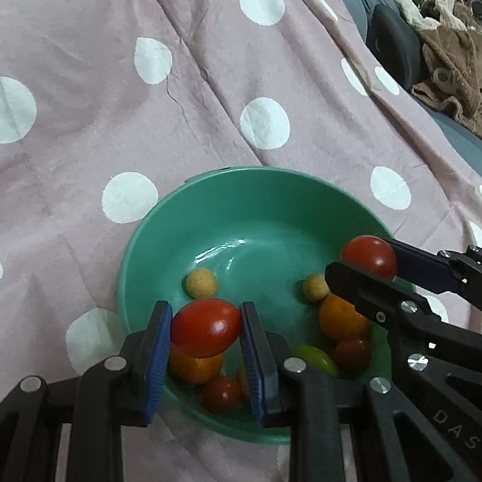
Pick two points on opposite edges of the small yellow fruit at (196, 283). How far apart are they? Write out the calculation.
Real span: about 2.7 cm
Opposite edges: (185, 283), (217, 283)
Apparent span = 217 - 185 = 32 px
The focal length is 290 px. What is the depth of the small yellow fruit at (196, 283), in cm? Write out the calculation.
Distance from the camera = focal length * real span / apparent span = 290 * 2.7 / 32 = 24.5 cm
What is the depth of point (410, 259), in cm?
12.1
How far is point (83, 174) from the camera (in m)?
0.307
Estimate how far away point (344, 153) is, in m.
0.342
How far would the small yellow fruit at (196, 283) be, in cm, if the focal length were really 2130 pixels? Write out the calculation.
Distance from the camera = focal length * real span / apparent span = 2130 * 2.7 / 32 = 179.7 cm
